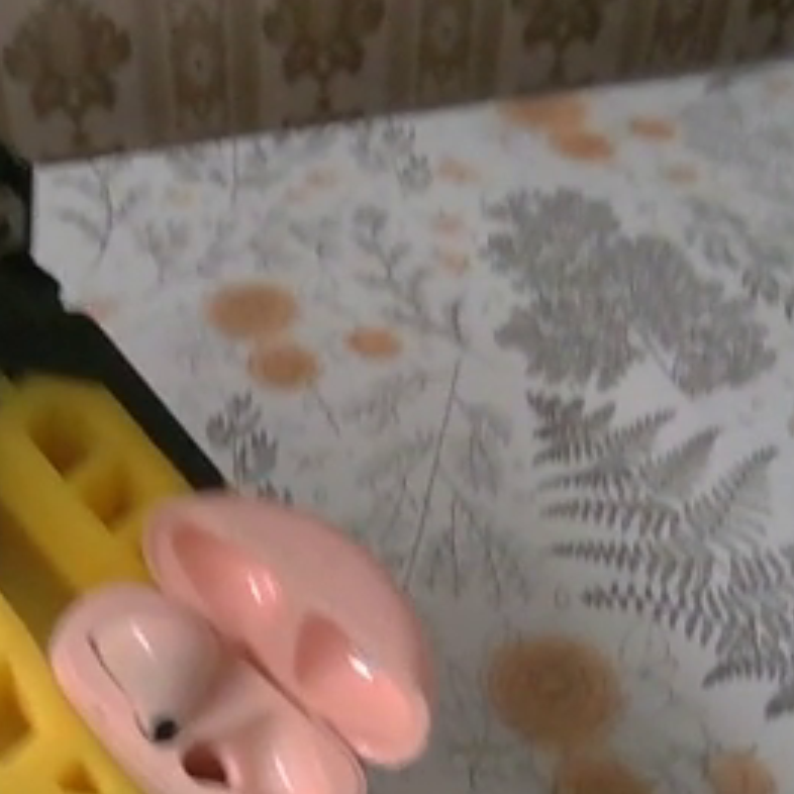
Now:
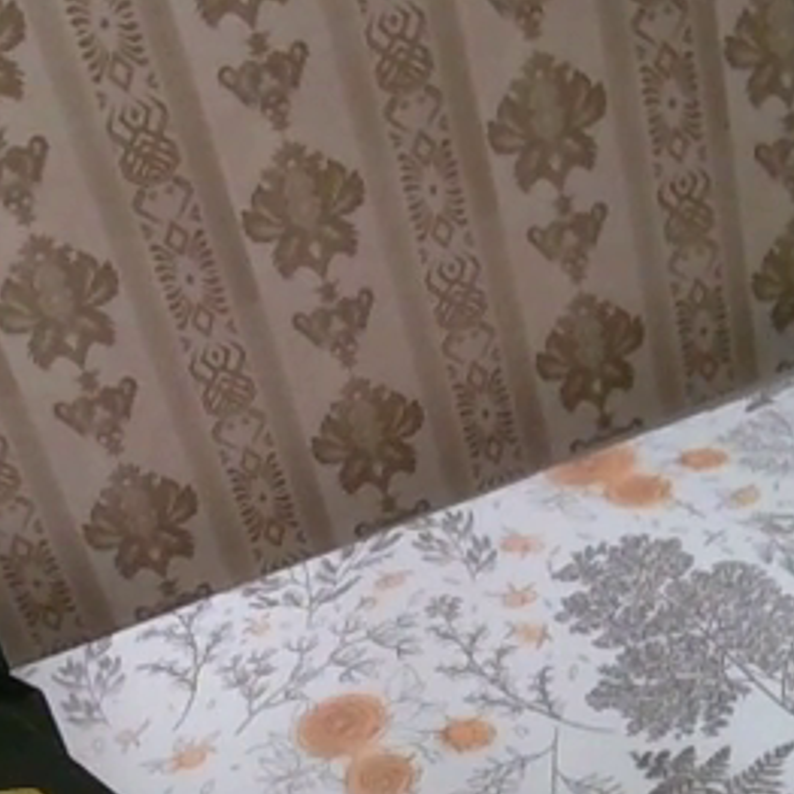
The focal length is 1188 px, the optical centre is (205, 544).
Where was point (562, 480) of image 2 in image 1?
[510, 117]
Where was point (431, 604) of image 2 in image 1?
[358, 212]
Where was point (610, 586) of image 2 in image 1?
[537, 233]
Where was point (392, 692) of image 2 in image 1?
[306, 289]
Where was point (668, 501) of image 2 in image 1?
[608, 163]
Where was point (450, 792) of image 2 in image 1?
[349, 394]
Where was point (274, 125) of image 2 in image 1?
out of view
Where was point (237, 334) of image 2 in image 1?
out of view
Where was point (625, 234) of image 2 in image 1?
out of view
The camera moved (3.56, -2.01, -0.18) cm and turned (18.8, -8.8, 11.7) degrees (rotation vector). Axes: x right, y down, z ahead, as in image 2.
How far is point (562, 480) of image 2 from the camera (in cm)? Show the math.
Same point in image 1: (510, 117)
Lens distortion: small
Corrected for the turn = (510, 117) rotated by (-18.8, 8.8, -11.7) degrees = (632, 443)
Disparity in x = 632 − 562 = 70 px
Pixels from centre = 632 − 205 = 427 px
Depth = (focal length × move right − pixels from centre × move ahead) ÷ disparity = (1188 × 3.56 − 427 × (-0.18)) ÷ 70 = (4229.28 − (-76.86)) ÷ 70 = 4306.14 ÷ 70 = 61.5 cm
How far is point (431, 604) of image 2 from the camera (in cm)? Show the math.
Same point in image 1: (358, 212)
Lens distortion: small
Corrected for the turn = (358, 212) rotated by (-18.8, 8.8, -11.7) degrees = (508, 562)
Disparity in x = 508 − 431 = 77 px
Pixels from centre = 508 − 205 = 303 px
Depth = (focal length × move right − pixels from centre × move ahead) ÷ disparity = (1188 × 3.56 − 303 × (-0.18)) ÷ 77 = (4229.28 − (-54.54)) ÷ 77 = 4283.82 ÷ 77 = 55.6 cm
